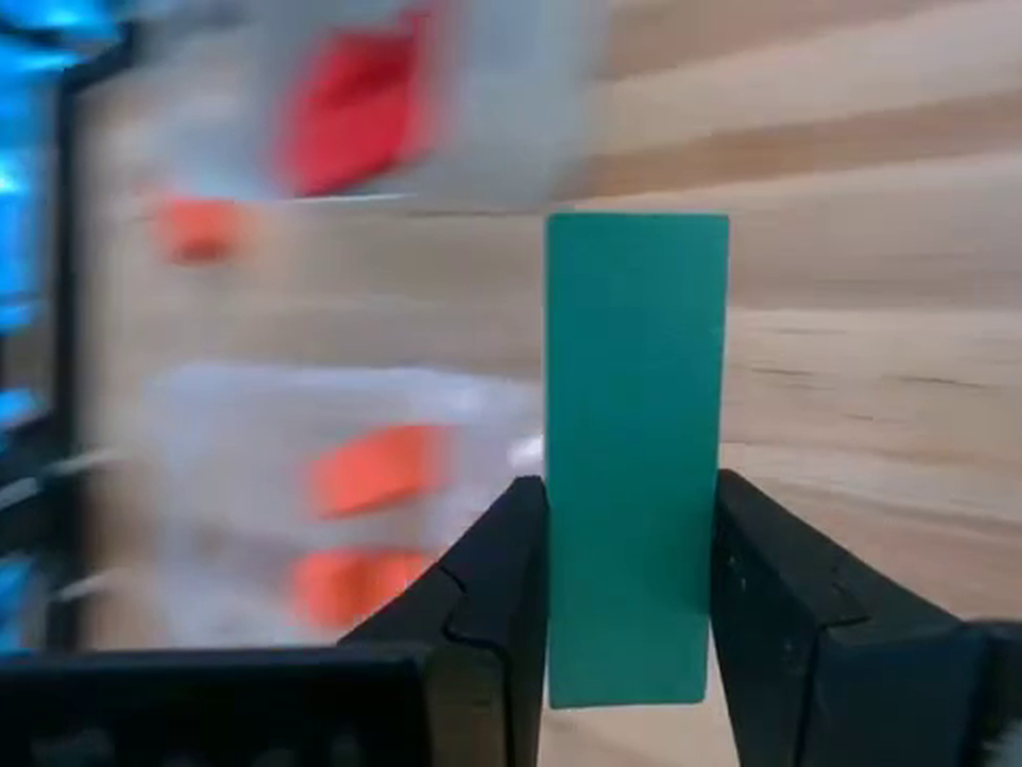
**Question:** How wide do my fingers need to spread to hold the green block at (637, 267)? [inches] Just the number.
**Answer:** 0.9

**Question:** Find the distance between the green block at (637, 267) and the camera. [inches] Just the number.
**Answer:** 3.6

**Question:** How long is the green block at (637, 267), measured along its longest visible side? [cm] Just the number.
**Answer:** 6.9

